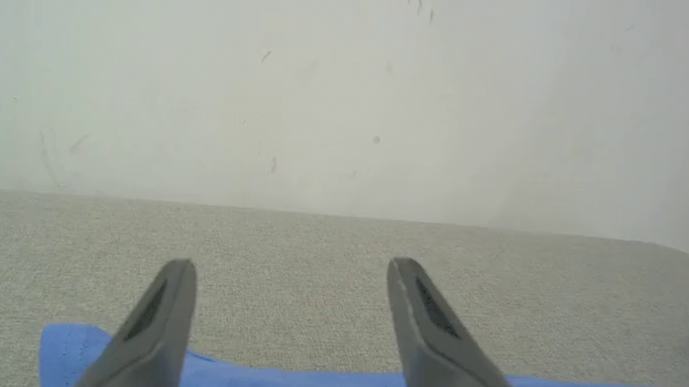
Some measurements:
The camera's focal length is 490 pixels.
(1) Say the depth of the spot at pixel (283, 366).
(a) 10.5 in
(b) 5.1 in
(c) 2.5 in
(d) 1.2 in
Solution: a
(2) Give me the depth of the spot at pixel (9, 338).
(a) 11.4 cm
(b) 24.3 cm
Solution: b
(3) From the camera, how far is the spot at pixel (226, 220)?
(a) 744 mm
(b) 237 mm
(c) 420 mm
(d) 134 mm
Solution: c
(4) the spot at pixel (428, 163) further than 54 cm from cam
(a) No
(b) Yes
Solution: b
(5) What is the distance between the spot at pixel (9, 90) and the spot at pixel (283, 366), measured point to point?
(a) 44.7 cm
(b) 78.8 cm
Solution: a
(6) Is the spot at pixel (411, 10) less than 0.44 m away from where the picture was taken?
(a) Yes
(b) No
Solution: b
